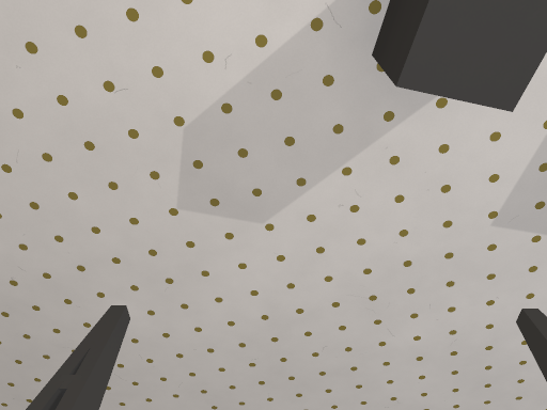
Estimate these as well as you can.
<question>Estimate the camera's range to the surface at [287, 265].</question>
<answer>27.6 cm.</answer>
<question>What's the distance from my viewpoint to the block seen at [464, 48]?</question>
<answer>14.8 cm.</answer>
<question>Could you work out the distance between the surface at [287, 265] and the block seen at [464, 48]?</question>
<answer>17.4 cm.</answer>
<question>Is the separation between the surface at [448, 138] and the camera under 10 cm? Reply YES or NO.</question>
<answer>NO.</answer>
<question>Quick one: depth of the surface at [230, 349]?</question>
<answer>33.0 cm.</answer>
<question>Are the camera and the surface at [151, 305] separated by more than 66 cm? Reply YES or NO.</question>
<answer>NO.</answer>
